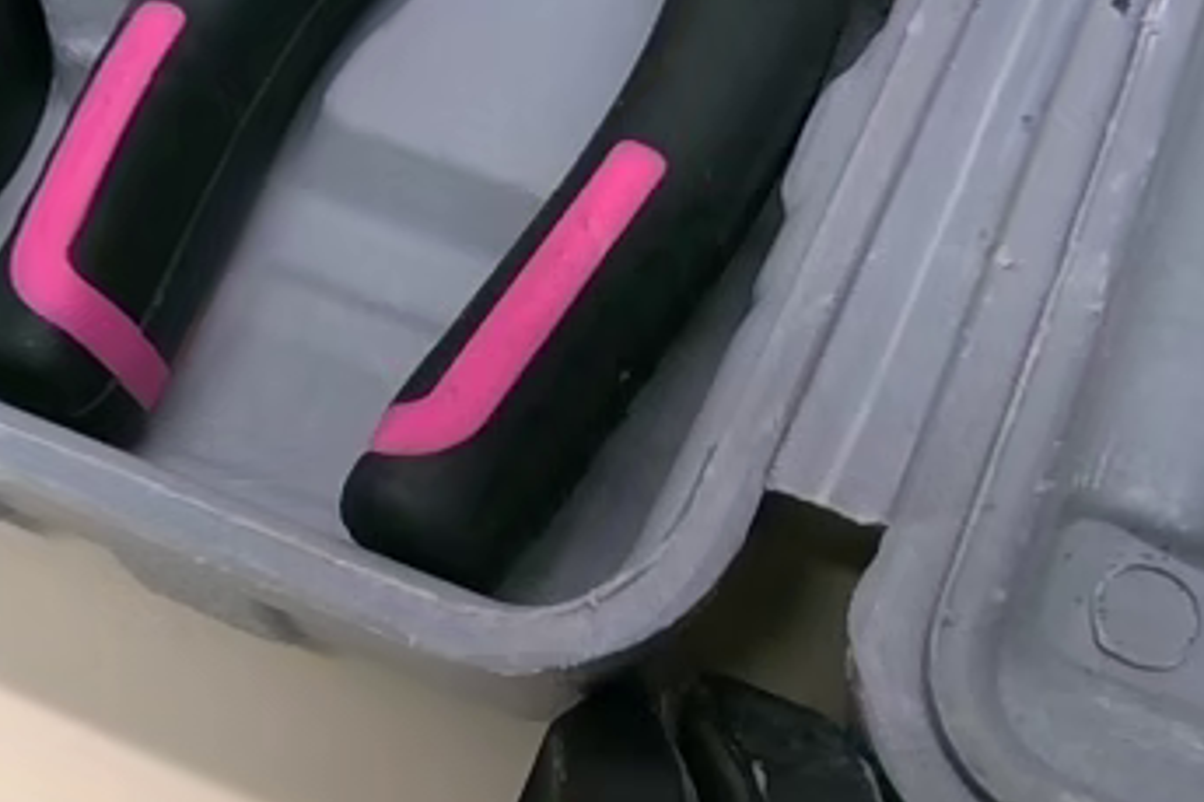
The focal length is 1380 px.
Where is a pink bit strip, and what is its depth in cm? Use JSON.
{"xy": [491, 362], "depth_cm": 8.7}
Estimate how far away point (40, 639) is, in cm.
10.7
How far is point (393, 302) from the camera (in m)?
0.110
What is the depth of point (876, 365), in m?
0.087
